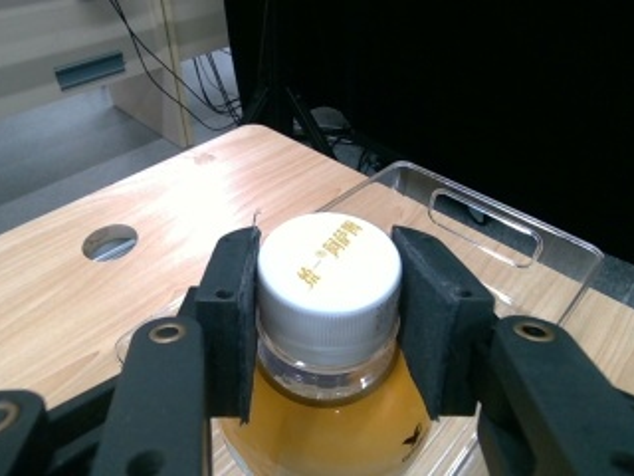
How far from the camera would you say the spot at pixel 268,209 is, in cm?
42.6 centimeters.

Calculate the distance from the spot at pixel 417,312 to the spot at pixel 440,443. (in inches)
8.5 inches.

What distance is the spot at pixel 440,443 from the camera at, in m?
0.262 meters.

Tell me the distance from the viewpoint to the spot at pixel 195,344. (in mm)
63 millimeters.

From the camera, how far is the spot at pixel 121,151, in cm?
165.3 centimeters.

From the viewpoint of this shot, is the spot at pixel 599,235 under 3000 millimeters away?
Yes.

